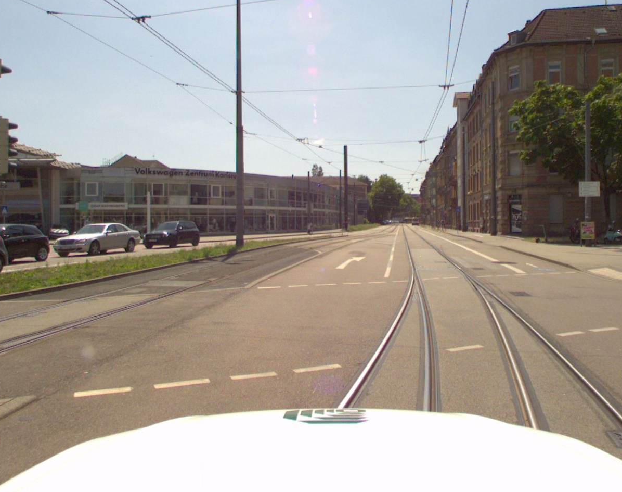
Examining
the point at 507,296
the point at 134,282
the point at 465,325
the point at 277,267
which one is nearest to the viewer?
the point at 465,325

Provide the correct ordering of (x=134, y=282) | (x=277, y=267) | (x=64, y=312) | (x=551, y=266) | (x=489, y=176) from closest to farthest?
(x=64, y=312) → (x=134, y=282) → (x=277, y=267) → (x=551, y=266) → (x=489, y=176)

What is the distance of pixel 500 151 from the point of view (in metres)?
42.3

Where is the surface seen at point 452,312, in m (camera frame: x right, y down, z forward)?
(2.37, 1.09, 8.53)

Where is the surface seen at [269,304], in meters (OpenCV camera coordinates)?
(-0.76, 1.05, 9.35)

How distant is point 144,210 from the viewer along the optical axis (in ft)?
176

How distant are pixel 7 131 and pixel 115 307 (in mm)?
4224

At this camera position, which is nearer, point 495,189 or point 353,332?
point 353,332

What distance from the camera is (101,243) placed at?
23821 mm

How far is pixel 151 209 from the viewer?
51.0m

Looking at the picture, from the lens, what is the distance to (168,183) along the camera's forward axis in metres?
55.2

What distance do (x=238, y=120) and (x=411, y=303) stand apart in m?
18.7

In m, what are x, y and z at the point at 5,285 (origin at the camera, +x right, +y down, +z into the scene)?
(-6.83, 0.84, 11.42)

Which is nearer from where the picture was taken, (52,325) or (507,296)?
(52,325)

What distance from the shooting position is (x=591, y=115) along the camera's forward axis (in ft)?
82.5

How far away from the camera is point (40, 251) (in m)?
19.7

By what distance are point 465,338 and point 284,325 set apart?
8.33ft

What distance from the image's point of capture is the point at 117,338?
6.59 m

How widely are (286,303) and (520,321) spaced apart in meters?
4.01

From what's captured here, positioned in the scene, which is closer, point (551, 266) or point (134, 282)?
point (134, 282)

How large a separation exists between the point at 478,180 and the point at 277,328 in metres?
53.2

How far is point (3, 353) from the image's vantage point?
6.08 meters

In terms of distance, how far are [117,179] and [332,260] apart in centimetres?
4001
